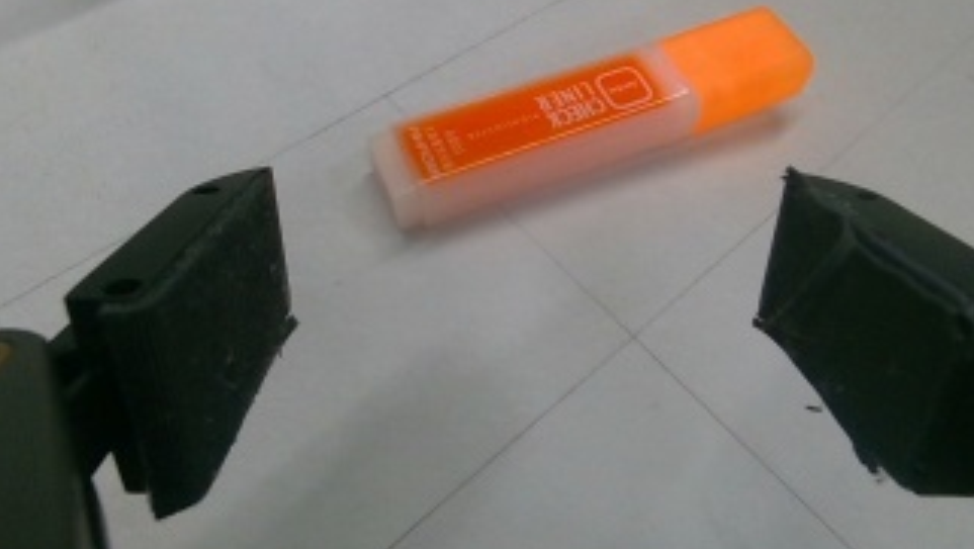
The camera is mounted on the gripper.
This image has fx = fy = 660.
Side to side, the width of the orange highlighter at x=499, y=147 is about 2.5cm.
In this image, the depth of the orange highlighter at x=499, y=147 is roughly 15.2cm.
